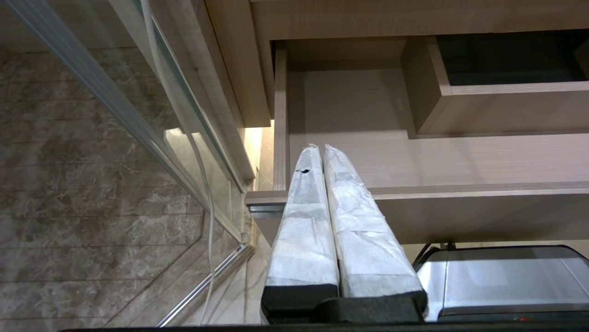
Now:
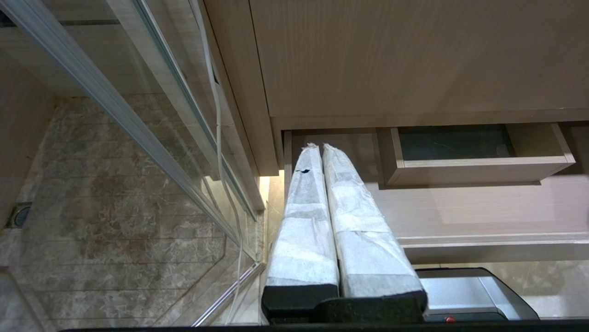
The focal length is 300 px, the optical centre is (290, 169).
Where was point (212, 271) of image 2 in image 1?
[185, 257]
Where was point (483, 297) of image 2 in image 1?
[571, 288]
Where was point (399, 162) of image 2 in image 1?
[444, 88]
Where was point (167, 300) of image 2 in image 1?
[124, 294]
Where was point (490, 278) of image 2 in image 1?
[579, 261]
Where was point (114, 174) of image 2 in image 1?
[69, 139]
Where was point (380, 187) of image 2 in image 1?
[410, 136]
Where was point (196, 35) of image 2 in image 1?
out of view
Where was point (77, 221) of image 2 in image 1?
[17, 194]
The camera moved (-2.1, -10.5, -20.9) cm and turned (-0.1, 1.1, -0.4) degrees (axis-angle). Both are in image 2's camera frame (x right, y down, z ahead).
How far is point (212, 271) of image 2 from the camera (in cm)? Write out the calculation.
Match in image 1: (185, 257)
Lens distortion: small
Corrected for the turn = (185, 257) rotated by (0.1, -1.1, 0.4) degrees = (178, 256)
Disparity in x = 178 - 212 = -34 px
Pixels from centre = 178 - 290 = -112 px
Depth = (focal length × move right - pixels from centre × move ahead) / disparity = (300 × (-2.1) - (-112) × (-20.9)) / (-34) = (-630 - 2340.8) / (-34) = -2970.8 / (-34) = 87.4 cm
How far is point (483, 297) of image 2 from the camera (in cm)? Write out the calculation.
Match in image 1: (571, 288)
Lens distortion: too large to triangulate
Depth by eye ≈ 66.6 cm
